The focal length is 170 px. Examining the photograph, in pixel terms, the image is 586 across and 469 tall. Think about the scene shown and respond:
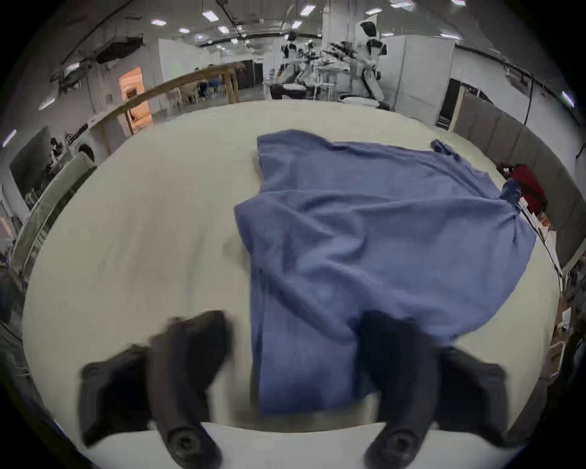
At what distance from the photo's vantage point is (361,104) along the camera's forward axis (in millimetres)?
1687

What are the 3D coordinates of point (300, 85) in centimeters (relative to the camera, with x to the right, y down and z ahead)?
(13.0, -281.0, 246.1)

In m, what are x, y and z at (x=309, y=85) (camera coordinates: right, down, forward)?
(0.328, -2.999, 2.626)

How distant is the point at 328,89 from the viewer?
2324mm

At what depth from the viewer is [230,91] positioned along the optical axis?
112.0cm

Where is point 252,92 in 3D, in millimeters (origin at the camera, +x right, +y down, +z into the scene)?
(-797, -2784, 2594)

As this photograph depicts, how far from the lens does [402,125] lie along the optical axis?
15.60 inches

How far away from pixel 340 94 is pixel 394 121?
2.050m

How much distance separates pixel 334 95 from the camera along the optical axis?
2.330 meters

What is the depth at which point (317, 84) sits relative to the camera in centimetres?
250.2

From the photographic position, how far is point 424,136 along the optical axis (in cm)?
39.0

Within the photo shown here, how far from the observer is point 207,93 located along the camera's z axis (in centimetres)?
302.8

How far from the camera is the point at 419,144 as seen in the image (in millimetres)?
315
